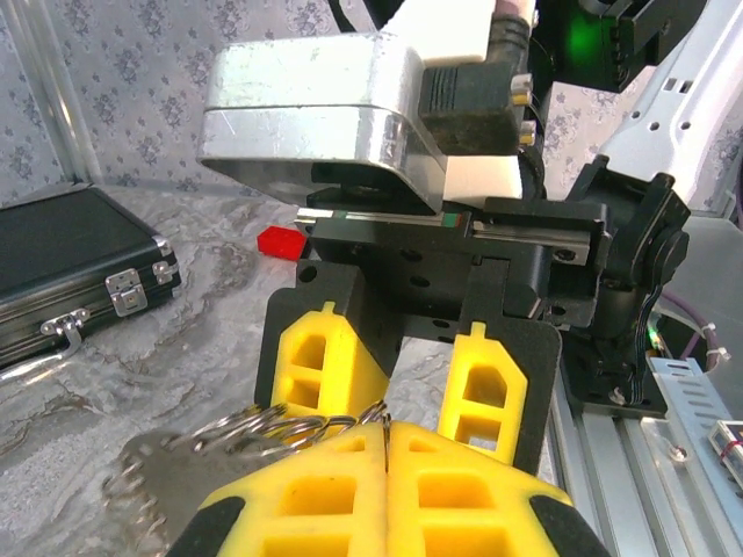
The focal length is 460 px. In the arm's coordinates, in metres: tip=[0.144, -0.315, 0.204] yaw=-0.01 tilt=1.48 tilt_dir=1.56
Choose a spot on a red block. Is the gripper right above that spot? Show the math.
Red block: at (280, 243)
Going straight down, the gripper lands: below the image
Offset right in the image ≈ -0.115 m
Offset up in the image ≈ 0.404 m
Image right, in the arm's axes = (cos(yaw), sin(yaw)) = (cos(-0.01), sin(-0.01)) = (1.000, -0.010)
Image up, in the arm's axes = (-sin(yaw), cos(yaw)) = (0.010, 1.000)
Move = offset right · image right + offset up · image up = -0.115 · (1.000, -0.010) + 0.404 · (0.010, 1.000) = (-0.111, 0.405) m
New position = tip + move = (0.144, -0.315) + (-0.111, 0.405) = (0.033, 0.090) m
Length of the move = √((-0.111)² + 0.405²) = 0.420 m
Lined up (within 0.02 m)? 0.420 ≥ 0.02, so no
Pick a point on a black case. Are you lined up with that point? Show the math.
Black case: at (84, 266)
Going straight down, the gripper lands: below the image
Offset right in the image ≈ -0.249 m
Offset up in the image ≈ 0.267 m
Image right, in the arm's axes = (cos(yaw), sin(yaw)) = (cos(-0.01), sin(-0.01)) = (1.000, -0.010)
Image up, in the arm's axes = (-sin(yaw), cos(yaw)) = (0.010, 1.000)
Move = offset right · image right + offset up · image up = -0.249 · (1.000, -0.010) + 0.267 · (0.010, 1.000) = (-0.246, 0.269) m
New position = tip + move = (0.144, -0.315) + (-0.246, 0.269) = (-0.102, -0.046) m
Length of the move = √((-0.246)² + 0.269²) = 0.365 m
Lined up (within 0.02 m)? 0.365 ≥ 0.02, so no
